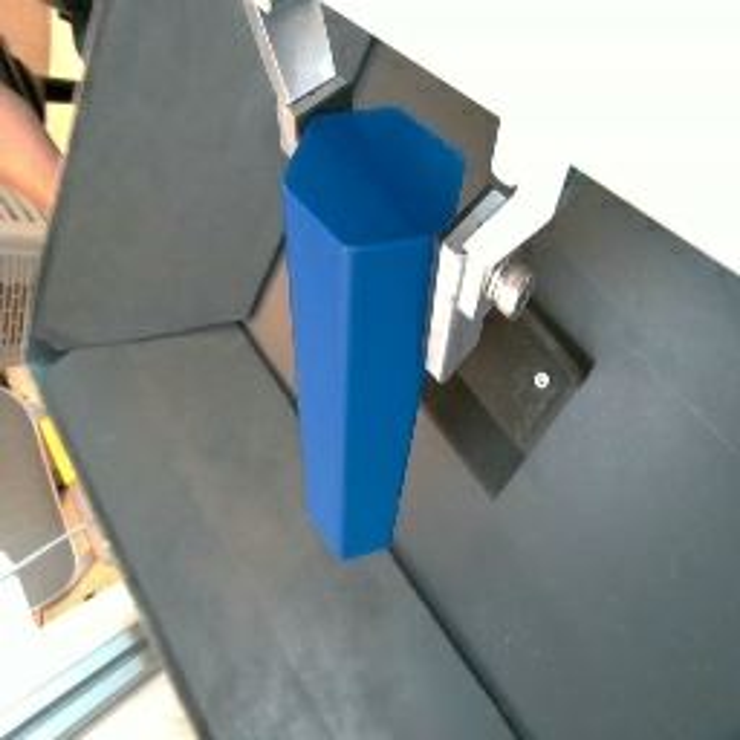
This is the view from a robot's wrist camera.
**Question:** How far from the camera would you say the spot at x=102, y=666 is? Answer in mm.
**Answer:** 430 mm

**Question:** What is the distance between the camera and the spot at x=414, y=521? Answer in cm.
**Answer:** 43.8 cm

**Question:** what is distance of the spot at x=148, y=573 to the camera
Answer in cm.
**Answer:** 43.4 cm

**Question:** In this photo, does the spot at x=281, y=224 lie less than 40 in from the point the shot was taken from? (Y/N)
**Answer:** Y

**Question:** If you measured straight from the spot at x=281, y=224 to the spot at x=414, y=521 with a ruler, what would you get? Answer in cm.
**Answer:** 26.6 cm

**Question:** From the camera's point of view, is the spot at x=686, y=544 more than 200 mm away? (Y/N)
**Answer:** Y

